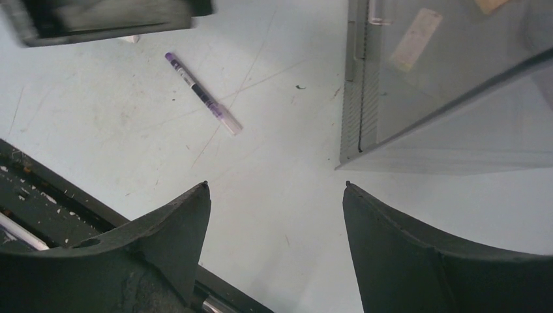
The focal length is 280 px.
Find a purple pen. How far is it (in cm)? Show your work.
Position in the image: (216, 107)
Edge pixels: (166, 53), (238, 132)
Apparent size = sqrt((238 - 166)**2 + (132 - 53)**2) = 107 px
Physical size ~ 14.2 cm
Distance = focal length * physical size / apparent size = 280 * 14.2 / 107 = 37.2 cm
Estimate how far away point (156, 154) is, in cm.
35.6
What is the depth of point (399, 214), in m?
0.099
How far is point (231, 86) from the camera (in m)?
0.363
